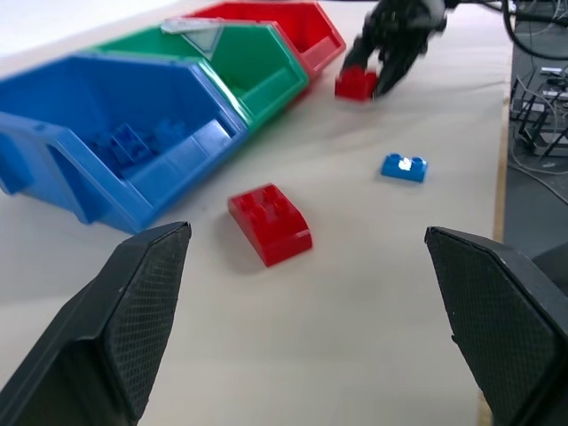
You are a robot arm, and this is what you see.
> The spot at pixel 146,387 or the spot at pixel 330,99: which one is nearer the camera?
The spot at pixel 146,387.
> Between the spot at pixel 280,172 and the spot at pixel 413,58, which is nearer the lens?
The spot at pixel 280,172.
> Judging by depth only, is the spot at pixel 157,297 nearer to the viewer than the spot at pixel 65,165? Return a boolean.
True
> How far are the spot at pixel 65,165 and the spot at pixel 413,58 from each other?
About 32.5 cm.
